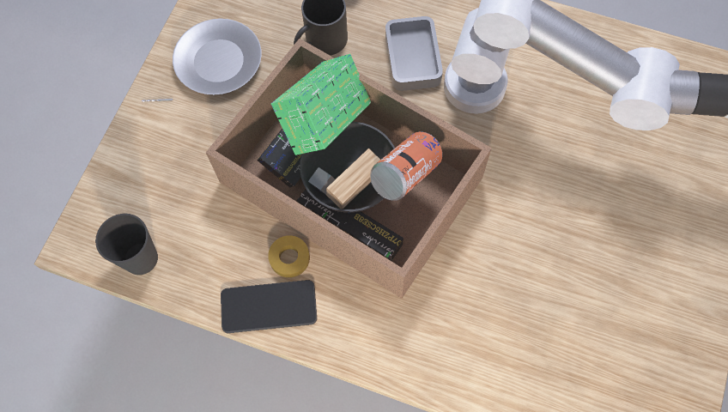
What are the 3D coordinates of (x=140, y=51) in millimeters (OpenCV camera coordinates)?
(-644, -446, 2219)

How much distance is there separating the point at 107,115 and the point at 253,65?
88.0cm

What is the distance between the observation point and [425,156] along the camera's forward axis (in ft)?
3.958

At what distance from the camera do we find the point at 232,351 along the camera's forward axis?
188.9cm

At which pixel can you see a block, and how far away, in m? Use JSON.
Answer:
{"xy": [352, 179], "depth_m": 1.229}

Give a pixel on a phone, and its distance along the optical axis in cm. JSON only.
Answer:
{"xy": [268, 306], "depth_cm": 126.0}

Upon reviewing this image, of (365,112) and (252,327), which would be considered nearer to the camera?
(252,327)

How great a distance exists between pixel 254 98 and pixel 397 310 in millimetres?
423

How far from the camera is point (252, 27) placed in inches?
58.07

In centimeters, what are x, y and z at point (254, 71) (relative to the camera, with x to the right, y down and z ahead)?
(-20.1, -24.6, 141.4)

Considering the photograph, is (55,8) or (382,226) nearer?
(382,226)

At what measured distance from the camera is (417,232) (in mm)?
1310

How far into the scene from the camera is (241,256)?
4.273 ft

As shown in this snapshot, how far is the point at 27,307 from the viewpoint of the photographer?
1.940 metres

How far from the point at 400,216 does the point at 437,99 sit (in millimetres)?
242

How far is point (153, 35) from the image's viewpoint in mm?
2238

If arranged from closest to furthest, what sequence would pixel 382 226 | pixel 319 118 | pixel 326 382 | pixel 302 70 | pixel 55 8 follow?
pixel 319 118 → pixel 382 226 → pixel 302 70 → pixel 326 382 → pixel 55 8

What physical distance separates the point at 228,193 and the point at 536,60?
618mm

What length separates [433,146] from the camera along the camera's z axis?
1228 mm
